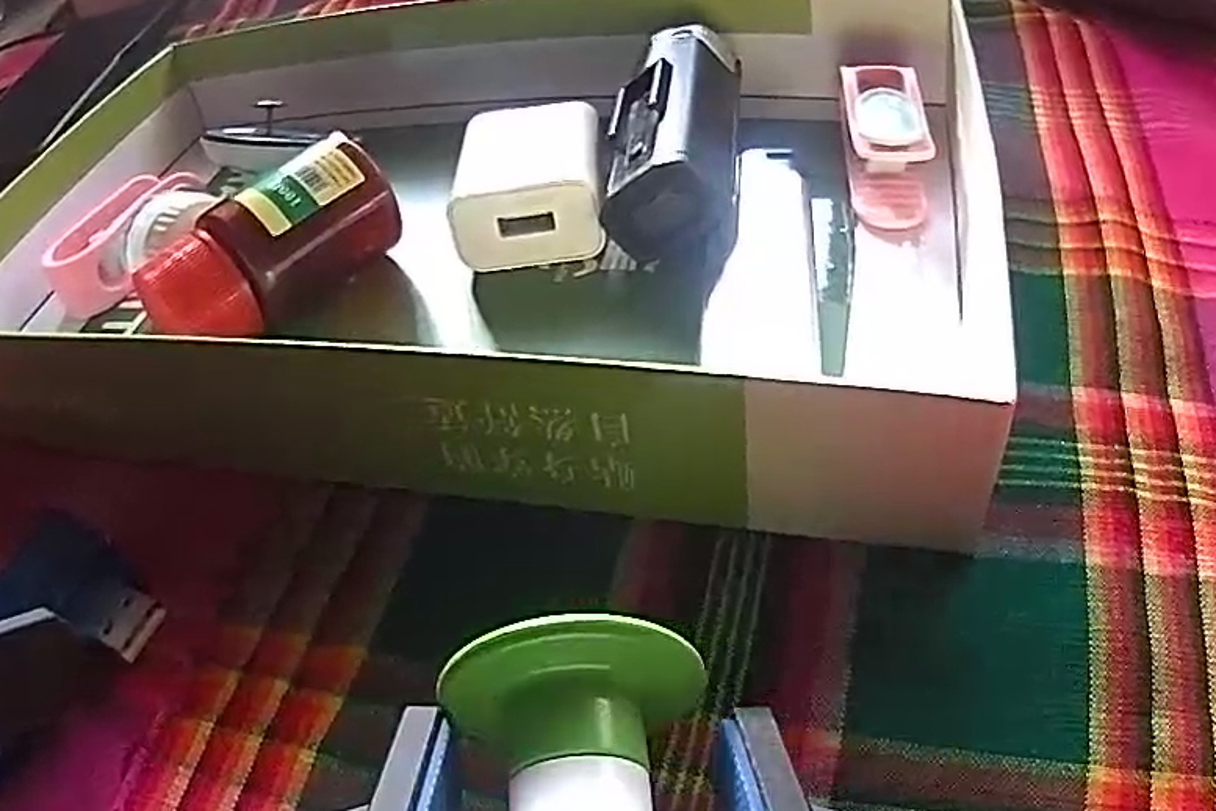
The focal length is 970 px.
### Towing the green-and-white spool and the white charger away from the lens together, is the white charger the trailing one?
no

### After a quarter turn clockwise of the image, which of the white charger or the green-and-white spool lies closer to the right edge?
the white charger

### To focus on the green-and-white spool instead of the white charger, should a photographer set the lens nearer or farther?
nearer

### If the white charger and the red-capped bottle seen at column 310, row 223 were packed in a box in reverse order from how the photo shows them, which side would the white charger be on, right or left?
left

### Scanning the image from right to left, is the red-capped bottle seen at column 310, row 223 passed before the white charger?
no

